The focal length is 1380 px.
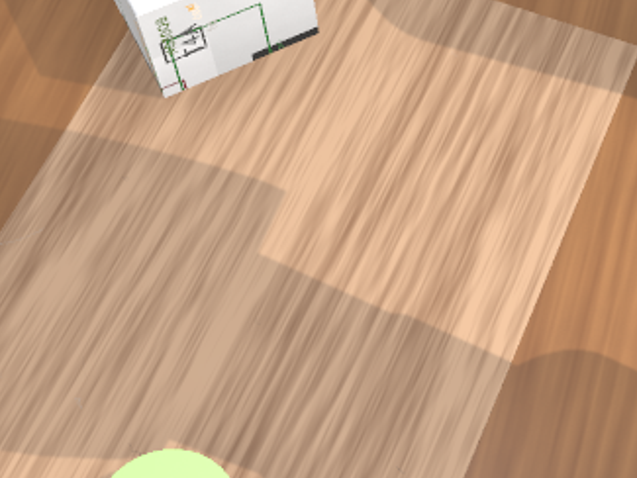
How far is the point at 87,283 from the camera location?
2.066 ft

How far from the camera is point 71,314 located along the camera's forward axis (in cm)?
62.3

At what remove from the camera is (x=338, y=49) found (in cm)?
67.7

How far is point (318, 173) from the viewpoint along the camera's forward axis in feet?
2.12

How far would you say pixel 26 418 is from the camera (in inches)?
23.70

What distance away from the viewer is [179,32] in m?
0.64

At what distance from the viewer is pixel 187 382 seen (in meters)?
0.60
